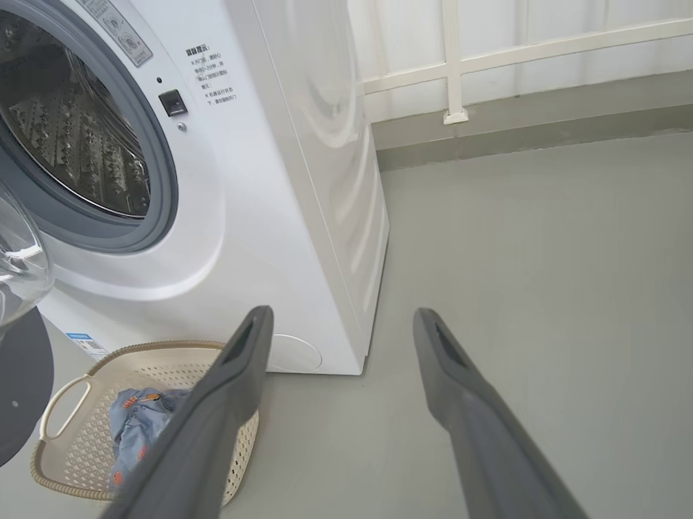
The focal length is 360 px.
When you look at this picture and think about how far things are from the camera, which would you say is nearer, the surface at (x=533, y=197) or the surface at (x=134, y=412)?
surface at (x=134, y=412)
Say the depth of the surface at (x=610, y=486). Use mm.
391
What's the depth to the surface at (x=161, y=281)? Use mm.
506
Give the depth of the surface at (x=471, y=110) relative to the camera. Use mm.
1098
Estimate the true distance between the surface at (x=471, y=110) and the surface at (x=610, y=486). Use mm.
1001
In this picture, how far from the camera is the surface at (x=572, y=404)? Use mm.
466
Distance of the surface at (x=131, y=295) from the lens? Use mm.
525
